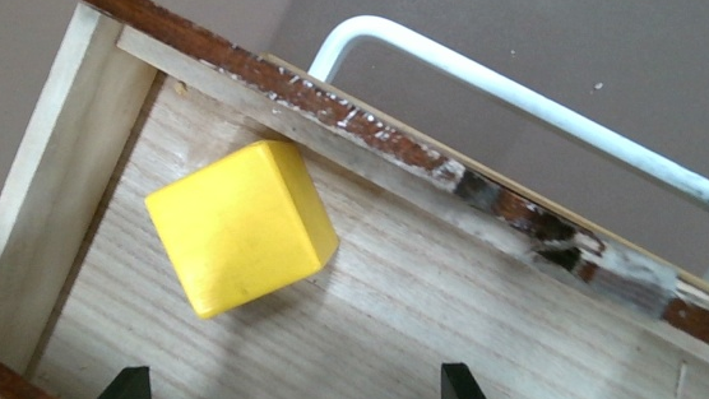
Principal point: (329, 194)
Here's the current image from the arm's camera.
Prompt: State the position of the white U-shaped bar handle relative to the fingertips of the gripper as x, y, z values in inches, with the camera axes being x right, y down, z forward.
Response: (4.9, -2.4, -0.6)

